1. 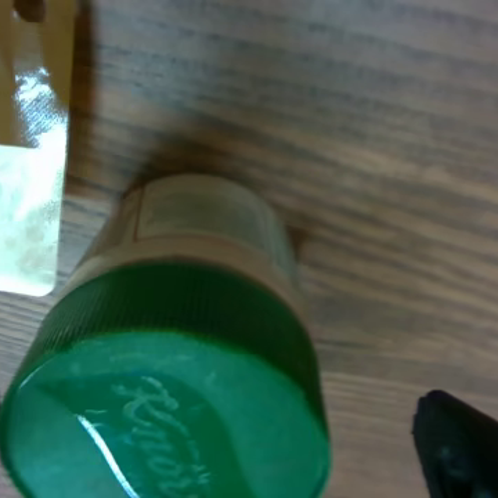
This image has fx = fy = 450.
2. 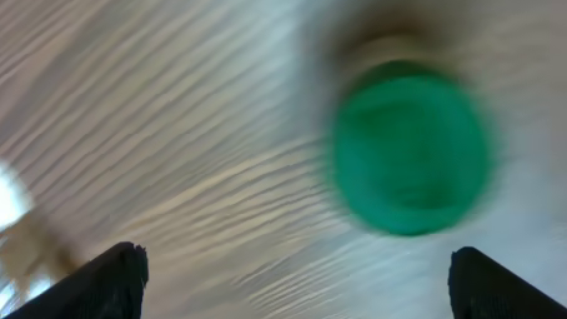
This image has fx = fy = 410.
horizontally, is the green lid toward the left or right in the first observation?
left
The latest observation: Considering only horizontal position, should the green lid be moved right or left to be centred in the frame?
left
